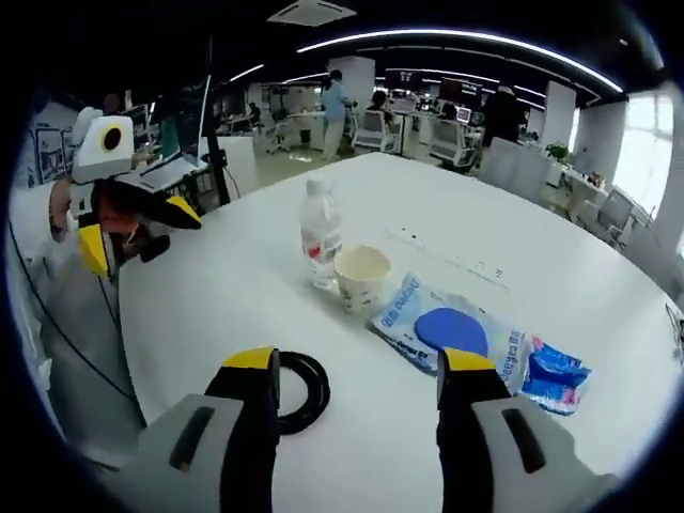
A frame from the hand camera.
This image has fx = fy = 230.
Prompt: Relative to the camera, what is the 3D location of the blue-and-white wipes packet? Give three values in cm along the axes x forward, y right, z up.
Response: (23.3, 21.1, -13.3)

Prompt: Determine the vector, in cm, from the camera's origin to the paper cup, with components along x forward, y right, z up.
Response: (29.4, 1.0, -2.4)

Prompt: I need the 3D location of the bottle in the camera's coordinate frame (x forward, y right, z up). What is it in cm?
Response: (27.5, -4.3, 4.3)

